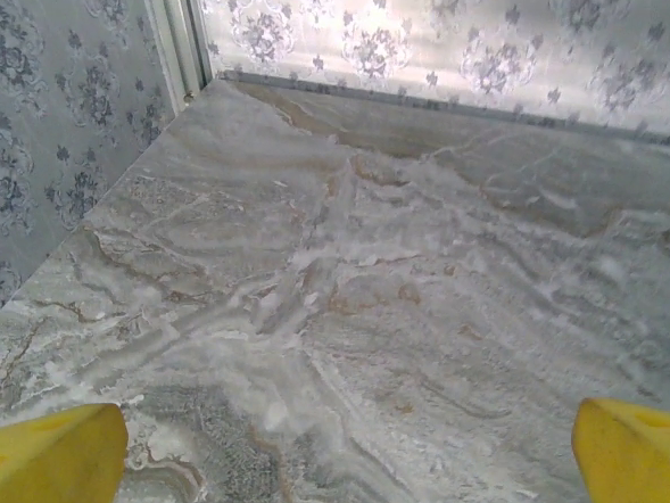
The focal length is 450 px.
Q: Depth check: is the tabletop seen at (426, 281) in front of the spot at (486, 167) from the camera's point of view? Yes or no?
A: yes
